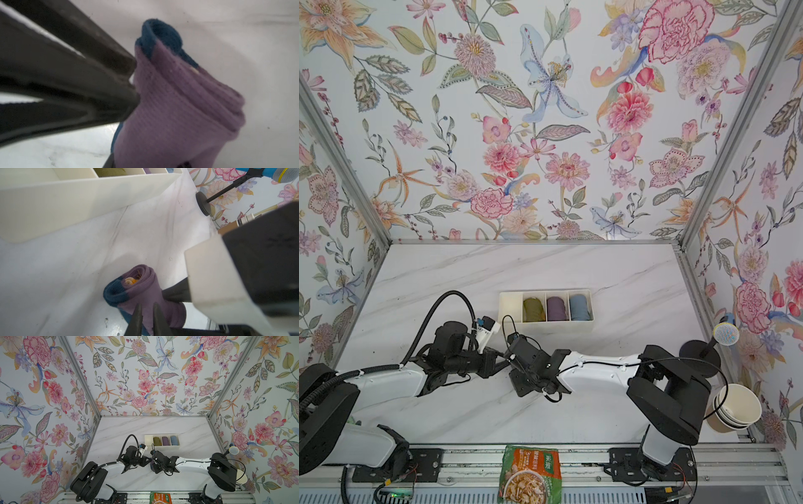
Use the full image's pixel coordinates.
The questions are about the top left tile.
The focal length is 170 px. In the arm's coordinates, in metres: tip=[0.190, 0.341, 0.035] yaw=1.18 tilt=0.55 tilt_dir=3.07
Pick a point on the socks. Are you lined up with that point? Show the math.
Socks: at (170, 111)
Where the gripper would land: (143, 162)
Error right in the picture: about 0.016 m
Error up in the picture: about 0.032 m
Picture right, in the arm's axes = (cos(yaw), sin(yaw)) = (cos(1.18), sin(1.18)) = (0.381, 0.925)
Picture up, in the arm's axes = (-sin(yaw), cos(yaw)) = (-0.925, 0.381)
Move = error right * picture right + error up * picture up = 0.016 * (0.381, 0.925) + 0.032 * (-0.925, 0.381) = (-0.024, 0.027) m
Target = tip + move = (0.190, 0.341) + (-0.024, 0.027) = (0.166, 0.368) m
Distance to move = sqrt((-0.024)^2 + 0.027^2) = 0.036 m
Lined up (within 0.02 m)? 0.036 >= 0.02, so no
